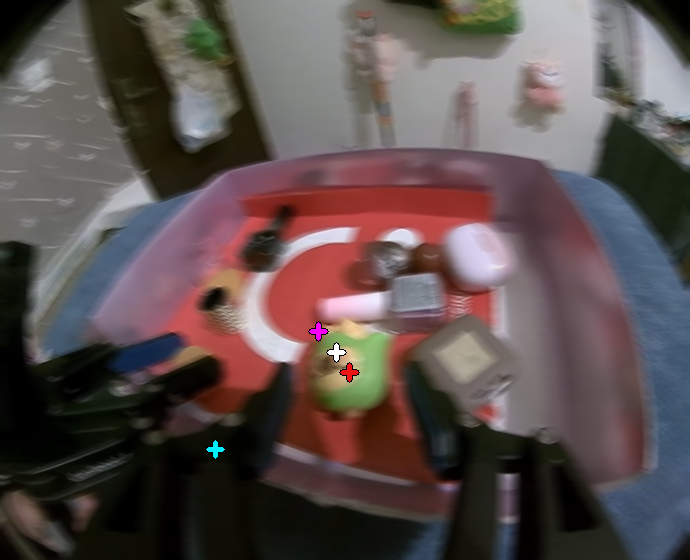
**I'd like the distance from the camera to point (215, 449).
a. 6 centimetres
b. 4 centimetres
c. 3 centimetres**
a. 6 centimetres

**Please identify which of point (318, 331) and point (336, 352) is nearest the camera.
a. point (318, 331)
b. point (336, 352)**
b. point (336, 352)

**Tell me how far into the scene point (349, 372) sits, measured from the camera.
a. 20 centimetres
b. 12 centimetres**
b. 12 centimetres

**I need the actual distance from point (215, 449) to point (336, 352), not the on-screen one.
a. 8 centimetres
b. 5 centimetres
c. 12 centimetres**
a. 8 centimetres

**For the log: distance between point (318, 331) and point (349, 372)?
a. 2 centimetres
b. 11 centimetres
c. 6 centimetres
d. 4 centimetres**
c. 6 centimetres

